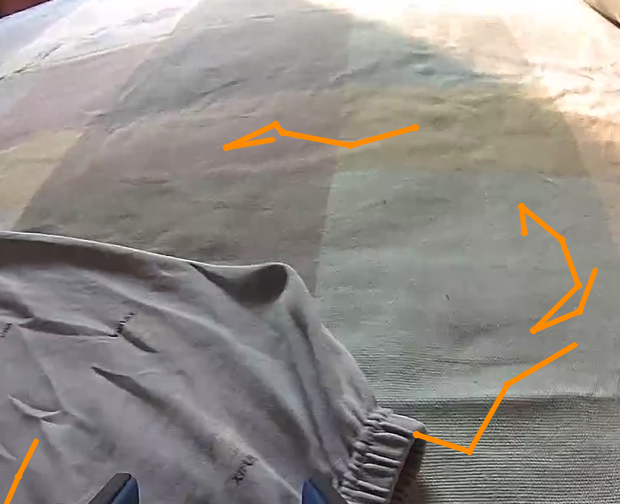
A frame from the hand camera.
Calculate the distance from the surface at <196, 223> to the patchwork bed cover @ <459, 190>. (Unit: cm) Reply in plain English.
Close to 16.9 cm.
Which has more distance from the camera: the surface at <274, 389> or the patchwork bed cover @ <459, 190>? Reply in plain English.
Probably the patchwork bed cover @ <459, 190>.
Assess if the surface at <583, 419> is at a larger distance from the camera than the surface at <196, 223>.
No.
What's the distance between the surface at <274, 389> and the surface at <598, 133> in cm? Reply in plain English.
Close to 31.7 cm.
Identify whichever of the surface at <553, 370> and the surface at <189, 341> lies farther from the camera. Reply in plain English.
The surface at <189, 341> lies farther out.
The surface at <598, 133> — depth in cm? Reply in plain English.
About 37.2 cm from the camera.
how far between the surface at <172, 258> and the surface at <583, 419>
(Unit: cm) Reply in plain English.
Roughly 24.1 cm in a straight line.
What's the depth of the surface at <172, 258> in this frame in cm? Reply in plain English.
31.9 cm.
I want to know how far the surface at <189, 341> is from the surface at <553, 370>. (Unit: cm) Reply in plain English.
~18.0 cm
